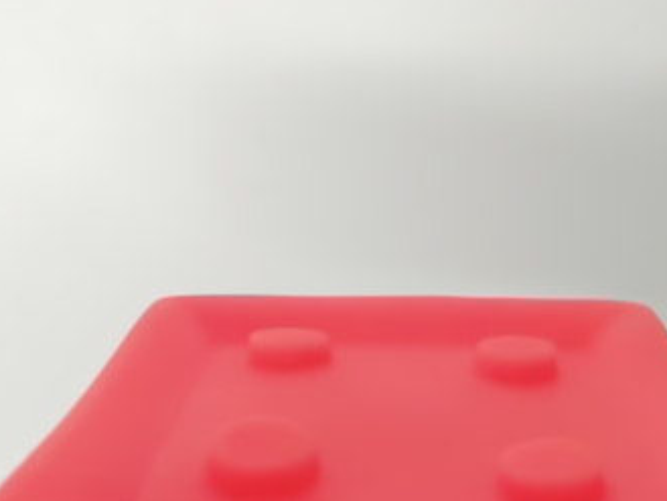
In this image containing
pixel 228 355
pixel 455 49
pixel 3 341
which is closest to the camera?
pixel 228 355

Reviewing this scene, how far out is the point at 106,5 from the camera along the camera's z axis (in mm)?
247

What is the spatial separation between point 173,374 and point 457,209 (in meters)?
0.167

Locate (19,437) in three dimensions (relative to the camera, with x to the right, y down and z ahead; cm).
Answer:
(-8.2, 4.9, 27.3)

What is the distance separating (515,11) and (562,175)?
0.131ft

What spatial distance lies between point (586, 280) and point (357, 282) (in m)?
0.057

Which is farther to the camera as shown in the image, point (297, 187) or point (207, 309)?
point (297, 187)

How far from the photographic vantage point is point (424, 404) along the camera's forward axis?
0.086 meters

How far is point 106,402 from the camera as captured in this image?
0.084 meters

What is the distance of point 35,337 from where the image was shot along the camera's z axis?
10.51 inches

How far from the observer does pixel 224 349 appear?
9.7 centimetres

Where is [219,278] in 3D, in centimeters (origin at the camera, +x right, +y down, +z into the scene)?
(-2.8, 0.7, 26.0)

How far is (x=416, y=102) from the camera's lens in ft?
0.805

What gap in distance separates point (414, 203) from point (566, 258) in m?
0.040

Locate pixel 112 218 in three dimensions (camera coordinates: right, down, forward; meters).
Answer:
(-0.054, -0.008, 0.258)

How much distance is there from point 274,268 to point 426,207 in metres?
0.041

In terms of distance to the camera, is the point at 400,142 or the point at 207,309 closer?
the point at 207,309

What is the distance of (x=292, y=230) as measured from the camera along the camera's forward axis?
0.255m

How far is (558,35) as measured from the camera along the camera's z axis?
23.9cm

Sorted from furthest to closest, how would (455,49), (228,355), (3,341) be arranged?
1. (3,341)
2. (455,49)
3. (228,355)

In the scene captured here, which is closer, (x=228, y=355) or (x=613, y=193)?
(x=228, y=355)

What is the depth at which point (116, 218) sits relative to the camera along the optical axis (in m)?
0.258

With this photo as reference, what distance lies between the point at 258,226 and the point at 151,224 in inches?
1.04
